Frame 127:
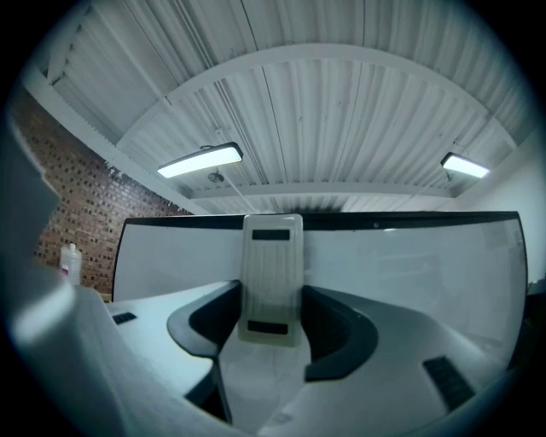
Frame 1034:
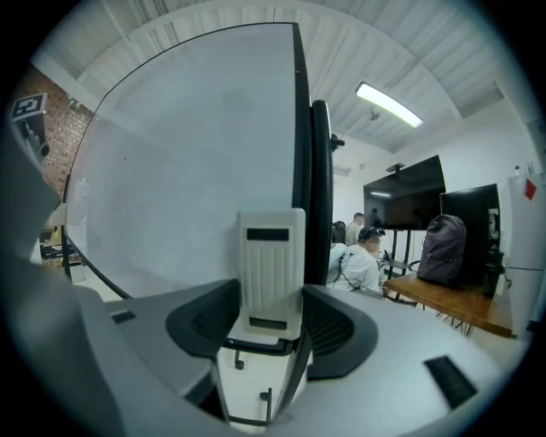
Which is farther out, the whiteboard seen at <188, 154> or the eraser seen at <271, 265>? The whiteboard.
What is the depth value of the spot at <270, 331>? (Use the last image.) 0.3 ft, roughly.
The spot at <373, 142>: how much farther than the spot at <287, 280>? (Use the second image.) 6.7 ft, approximately.
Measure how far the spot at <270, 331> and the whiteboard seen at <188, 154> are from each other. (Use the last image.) ~0.7 ft
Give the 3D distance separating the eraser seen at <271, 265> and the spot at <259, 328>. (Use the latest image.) About 0.2 ft.
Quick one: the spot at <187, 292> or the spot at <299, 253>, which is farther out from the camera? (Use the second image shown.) The spot at <299, 253> is the farther one.
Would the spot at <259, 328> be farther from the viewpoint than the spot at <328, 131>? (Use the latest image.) No.
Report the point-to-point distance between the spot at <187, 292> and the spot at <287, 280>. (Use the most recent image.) Looks like 0.2 ft.
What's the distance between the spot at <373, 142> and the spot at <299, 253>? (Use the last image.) I'd say 11.2 ft.
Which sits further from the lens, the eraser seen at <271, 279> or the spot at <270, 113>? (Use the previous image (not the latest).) The spot at <270, 113>, I'd say.
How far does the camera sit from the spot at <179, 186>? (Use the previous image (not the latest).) 7.7 ft from the camera.
